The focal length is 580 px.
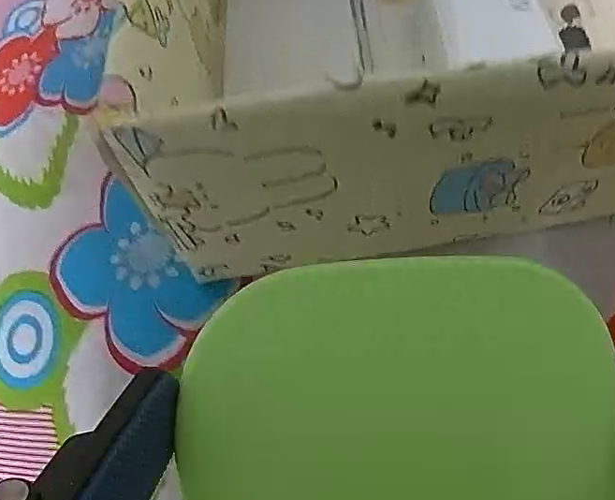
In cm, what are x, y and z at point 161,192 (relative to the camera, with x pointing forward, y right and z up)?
(14.7, -3.9, 1.5)

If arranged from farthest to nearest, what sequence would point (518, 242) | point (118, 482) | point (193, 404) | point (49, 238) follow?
point (49, 238)
point (518, 242)
point (193, 404)
point (118, 482)

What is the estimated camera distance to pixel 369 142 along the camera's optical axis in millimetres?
134

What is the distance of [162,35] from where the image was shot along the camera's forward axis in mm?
156

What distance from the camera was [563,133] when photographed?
0.446ft

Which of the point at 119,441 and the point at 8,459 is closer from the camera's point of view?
the point at 119,441

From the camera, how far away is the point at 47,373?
0.209m

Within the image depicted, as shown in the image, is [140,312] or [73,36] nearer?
[140,312]

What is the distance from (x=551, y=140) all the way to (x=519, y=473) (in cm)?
8.6

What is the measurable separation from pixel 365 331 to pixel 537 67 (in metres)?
0.069

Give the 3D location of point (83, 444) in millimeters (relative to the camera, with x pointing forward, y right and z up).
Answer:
(90, -39, -33)

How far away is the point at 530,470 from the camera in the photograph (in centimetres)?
9.6

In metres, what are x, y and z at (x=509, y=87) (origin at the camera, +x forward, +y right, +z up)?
(0.119, 0.045, 0.036)

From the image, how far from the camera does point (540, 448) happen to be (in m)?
0.097

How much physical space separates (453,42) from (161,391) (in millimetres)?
139

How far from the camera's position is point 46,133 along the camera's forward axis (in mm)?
256

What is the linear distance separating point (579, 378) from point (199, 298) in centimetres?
14.4

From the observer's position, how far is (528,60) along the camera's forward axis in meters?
0.117

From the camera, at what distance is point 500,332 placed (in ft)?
0.349

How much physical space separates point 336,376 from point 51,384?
0.149m

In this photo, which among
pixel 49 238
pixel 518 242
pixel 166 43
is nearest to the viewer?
pixel 166 43

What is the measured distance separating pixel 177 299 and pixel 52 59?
0.536 feet
